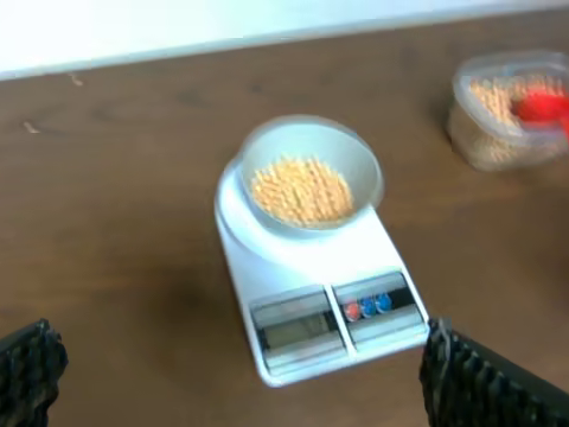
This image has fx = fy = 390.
The gap between the jaw tips and the scale at x=333, y=312 is about 24.7 cm.
The arm's lateral step to align the jaws with the bowl at x=294, y=136 is 4.6 cm right.
Projected onto the approach axis, the distance from the fingertips to the bowl at x=294, y=136 comes to 28.8 cm.
